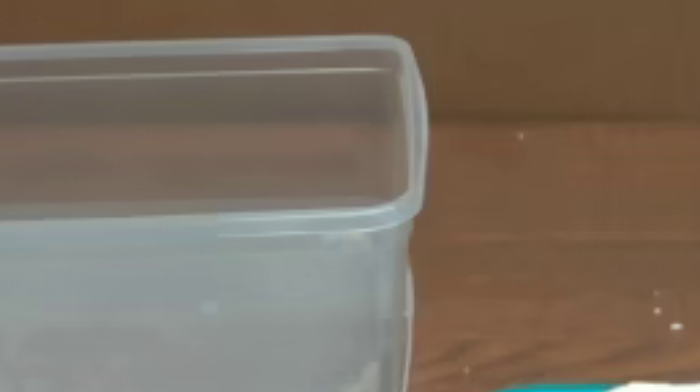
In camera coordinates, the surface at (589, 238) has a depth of 46.7 cm.
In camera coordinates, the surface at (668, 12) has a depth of 56.6 cm.
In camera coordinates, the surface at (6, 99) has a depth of 45.8 cm.
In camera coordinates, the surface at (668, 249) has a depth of 45.2 cm.
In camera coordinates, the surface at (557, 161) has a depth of 55.1 cm.
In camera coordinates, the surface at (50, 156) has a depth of 47.3 cm.
